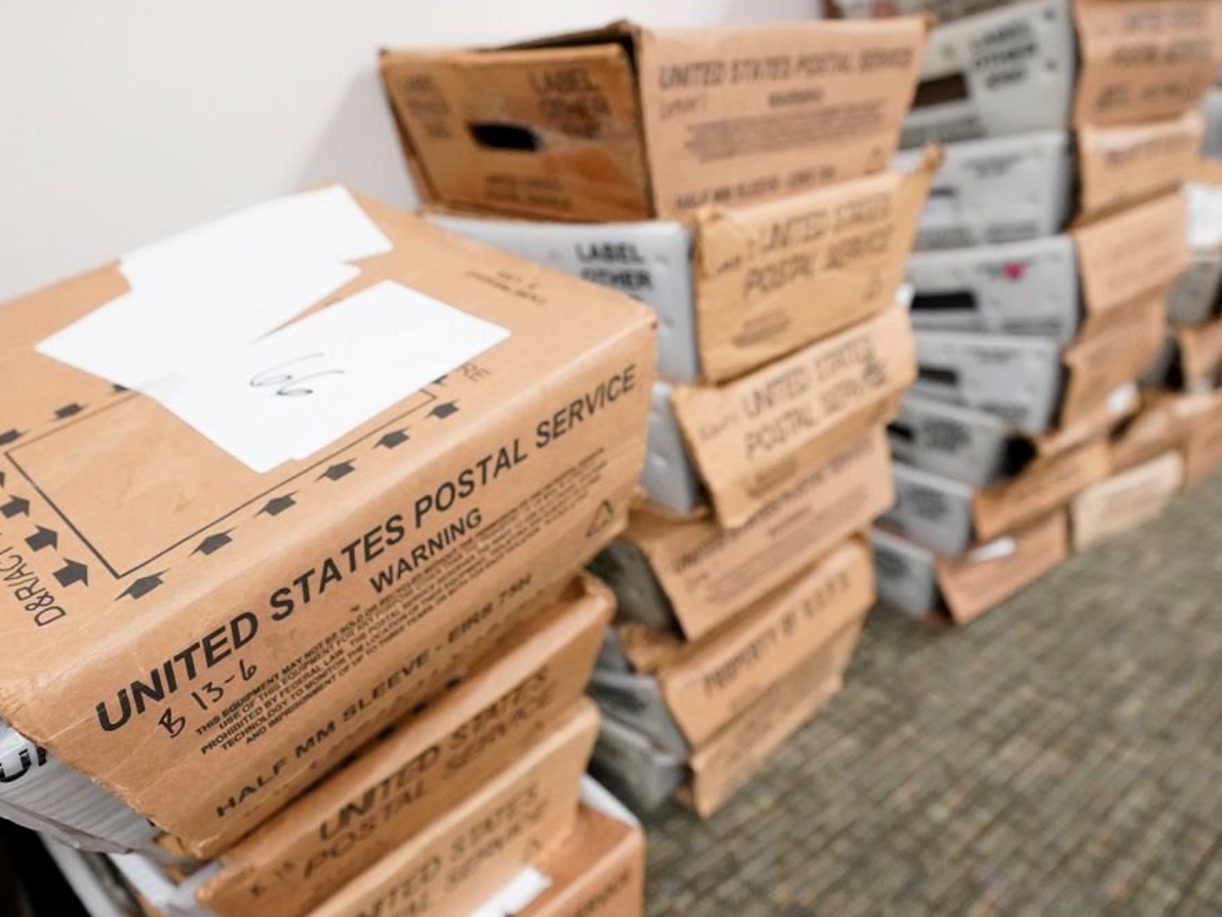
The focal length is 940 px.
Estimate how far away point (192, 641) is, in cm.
33.9
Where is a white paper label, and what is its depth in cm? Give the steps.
Position in the image: (324, 374)
Endpoints: (182, 419), (504, 328)
Span in the image = sqrt((504 - 182)^2 + (419 - 328)^2) = 335 px
Actual span: about 15.0 cm
Distance = focal length * actual span / span in the image = 940 * 15.0 / 335 = 42.1 cm
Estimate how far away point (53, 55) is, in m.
0.577
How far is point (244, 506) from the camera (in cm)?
36.4
